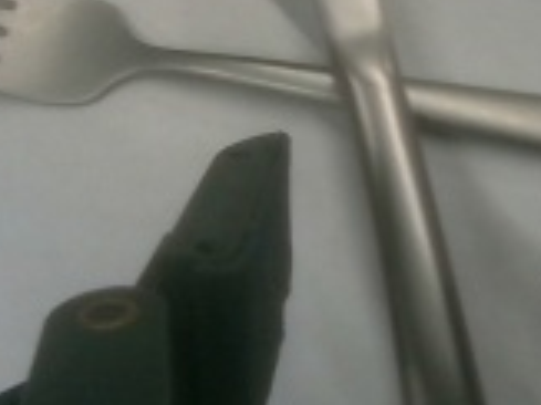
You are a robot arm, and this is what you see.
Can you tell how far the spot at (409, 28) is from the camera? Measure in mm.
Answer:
138 mm
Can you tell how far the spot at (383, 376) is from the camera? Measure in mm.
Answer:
129 mm
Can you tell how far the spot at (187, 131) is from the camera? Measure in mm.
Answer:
143 mm
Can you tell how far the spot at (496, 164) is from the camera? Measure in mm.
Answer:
130 mm
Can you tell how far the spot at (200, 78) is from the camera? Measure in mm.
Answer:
144 mm
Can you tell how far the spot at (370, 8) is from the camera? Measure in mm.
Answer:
139 mm
